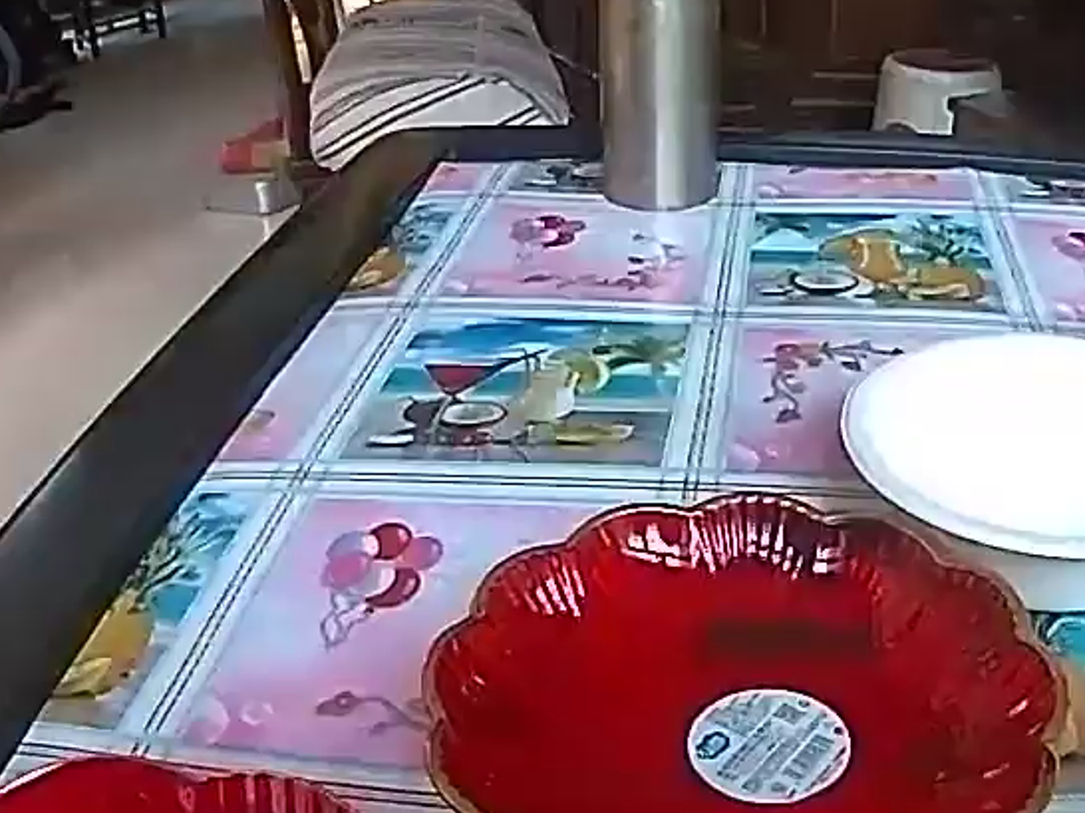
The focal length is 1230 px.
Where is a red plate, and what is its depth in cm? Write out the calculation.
Pixel: (730, 718)
Opposite edges: (434, 716), (1058, 716)
Size in pixels = 1058 - 434 = 624 px
Physical size ~ 16.1 cm
Distance from the camera = focal length * physical size / size in pixels = 1230 * 16.1 / 624 = 31.7 cm
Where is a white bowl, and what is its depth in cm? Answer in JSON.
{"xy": [1062, 468], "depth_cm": 41.1}
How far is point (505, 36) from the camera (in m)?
1.786
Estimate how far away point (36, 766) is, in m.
0.318
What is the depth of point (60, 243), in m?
2.894
